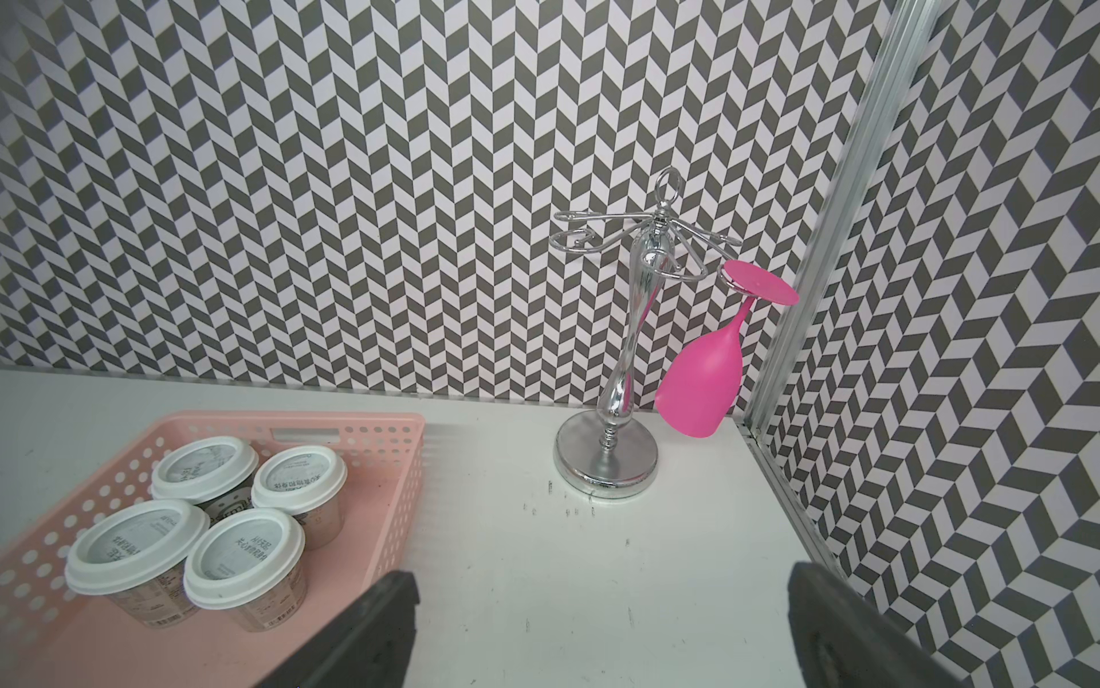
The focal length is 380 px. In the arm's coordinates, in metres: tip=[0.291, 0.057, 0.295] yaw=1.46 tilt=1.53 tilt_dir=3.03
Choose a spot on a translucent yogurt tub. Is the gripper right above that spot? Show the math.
Translucent yogurt tub: at (242, 571)
Going straight down, the gripper lands: below the picture
Error right in the picture ≈ -0.237 m
Error up in the picture ≈ 0.121 m
Picture right, in the arm's axes = (cos(yaw), sin(yaw)) = (cos(1.46), sin(1.46)) = (0.111, 0.994)
Picture up, in the arm's axes = (-sin(yaw), cos(yaw)) = (-0.994, 0.111)
Move = error right × picture right + error up × picture up = -0.237 × (0.111, 0.994) + 0.121 × (-0.994, 0.111) = (-0.147, -0.222) m
Target = tip + move = (0.291, 0.057) + (-0.147, -0.222) = (0.144, -0.165) m
Length of the move = √((-0.147)² + (-0.222)²) = 0.266 m
Lined up (within 0.02 m)? 0.266 ≥ 0.02, so no
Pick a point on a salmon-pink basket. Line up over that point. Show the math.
Salmon-pink basket: at (124, 648)
Going straight down, the gripper lands: below the picture
Error right in the picture ≈ -0.331 m
Error up in the picture ≈ 0.101 m
Picture right, in the arm's axes = (cos(yaw), sin(yaw)) = (cos(1.46), sin(1.46)) = (0.111, 0.994)
Picture up, in the arm's axes = (-sin(yaw), cos(yaw)) = (-0.994, 0.111)
Move = error right × picture right + error up × picture up = -0.331 × (0.111, 0.994) + 0.101 × (-0.994, 0.111) = (-0.137, -0.318) m
Target = tip + move = (0.291, 0.057) + (-0.137, -0.318) = (0.154, -0.261) m
Length of the move = √((-0.137)² + (-0.318)²) = 0.346 m
Lined up before moving (within 0.02 m)? 0.346 ≥ 0.02, so no
